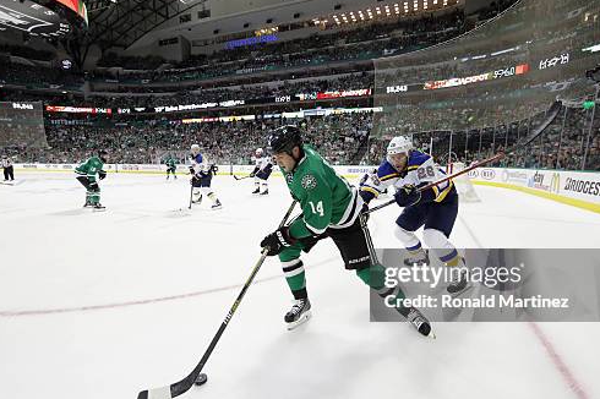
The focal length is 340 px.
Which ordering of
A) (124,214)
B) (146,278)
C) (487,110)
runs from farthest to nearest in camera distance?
(487,110), (124,214), (146,278)

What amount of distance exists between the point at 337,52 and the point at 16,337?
29.9 meters

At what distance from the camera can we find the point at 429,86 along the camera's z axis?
11348mm

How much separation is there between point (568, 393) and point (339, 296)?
1613mm

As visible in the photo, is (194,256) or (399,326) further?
(194,256)

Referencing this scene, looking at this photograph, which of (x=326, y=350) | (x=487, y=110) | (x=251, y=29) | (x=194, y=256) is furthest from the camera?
(x=251, y=29)

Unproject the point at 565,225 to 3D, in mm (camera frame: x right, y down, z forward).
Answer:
(4370, 436, 5499)

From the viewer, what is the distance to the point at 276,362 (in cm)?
196

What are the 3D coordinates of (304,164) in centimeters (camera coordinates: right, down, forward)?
(3, -21, 201)

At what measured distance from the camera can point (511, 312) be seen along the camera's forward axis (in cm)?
253

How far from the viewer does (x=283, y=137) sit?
79.4 inches

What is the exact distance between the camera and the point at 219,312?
2611 mm

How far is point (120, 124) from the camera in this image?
34418 millimetres

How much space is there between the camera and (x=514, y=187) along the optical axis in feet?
34.1

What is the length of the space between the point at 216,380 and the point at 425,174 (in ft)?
7.35

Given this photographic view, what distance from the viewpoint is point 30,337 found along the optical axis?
7.46 ft

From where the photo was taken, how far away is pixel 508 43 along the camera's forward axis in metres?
8.54

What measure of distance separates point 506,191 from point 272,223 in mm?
8085

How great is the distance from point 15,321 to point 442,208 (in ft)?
11.4

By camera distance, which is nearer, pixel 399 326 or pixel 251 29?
pixel 399 326

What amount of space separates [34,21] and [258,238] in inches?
1086

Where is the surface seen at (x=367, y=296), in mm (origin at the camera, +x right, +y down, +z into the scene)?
(591, 847, 2907)

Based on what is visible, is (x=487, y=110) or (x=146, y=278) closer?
(x=146, y=278)
